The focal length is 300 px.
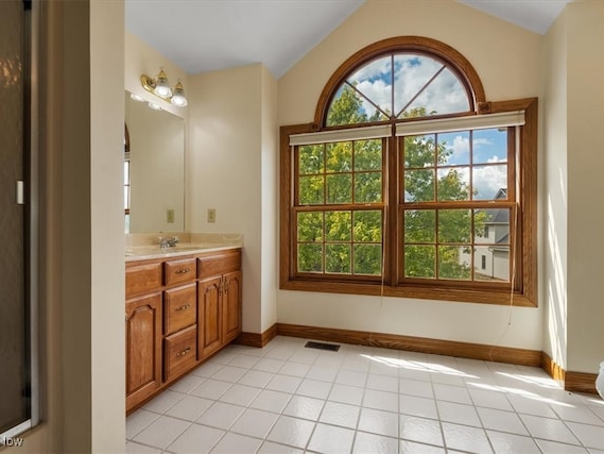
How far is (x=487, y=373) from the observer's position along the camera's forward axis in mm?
2106

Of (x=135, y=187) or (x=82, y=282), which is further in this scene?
(x=135, y=187)

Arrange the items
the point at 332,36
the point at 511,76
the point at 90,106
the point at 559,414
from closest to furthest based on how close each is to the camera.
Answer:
the point at 90,106 → the point at 559,414 → the point at 511,76 → the point at 332,36

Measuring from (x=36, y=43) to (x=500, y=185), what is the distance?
2.84 m

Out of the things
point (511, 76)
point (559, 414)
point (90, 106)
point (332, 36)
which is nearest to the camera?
point (90, 106)

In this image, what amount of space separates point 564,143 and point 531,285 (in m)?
1.02

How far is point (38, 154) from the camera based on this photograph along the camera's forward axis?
1067 mm

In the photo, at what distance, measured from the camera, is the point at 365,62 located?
8.72ft

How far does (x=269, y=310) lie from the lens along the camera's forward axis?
2.72 meters

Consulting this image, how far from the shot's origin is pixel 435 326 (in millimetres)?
2417

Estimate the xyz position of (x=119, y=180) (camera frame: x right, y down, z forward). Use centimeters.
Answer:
(-71, -18, 116)

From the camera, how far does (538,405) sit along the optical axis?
1.73 metres

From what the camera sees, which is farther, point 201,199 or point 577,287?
point 201,199

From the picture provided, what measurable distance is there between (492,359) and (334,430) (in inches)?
59.6

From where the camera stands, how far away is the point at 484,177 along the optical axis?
7.79ft

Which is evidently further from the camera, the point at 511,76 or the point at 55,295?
the point at 511,76

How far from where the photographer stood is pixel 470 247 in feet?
7.91

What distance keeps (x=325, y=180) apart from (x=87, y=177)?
2.01m

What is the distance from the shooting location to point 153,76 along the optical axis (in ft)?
7.85

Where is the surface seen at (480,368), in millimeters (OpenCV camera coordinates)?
(1317, 1041, 2184)

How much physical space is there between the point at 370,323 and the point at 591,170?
1.86 m

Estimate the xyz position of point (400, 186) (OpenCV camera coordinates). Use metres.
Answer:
(0.85, -0.35, 2.56)

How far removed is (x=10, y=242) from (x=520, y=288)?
9.77 feet
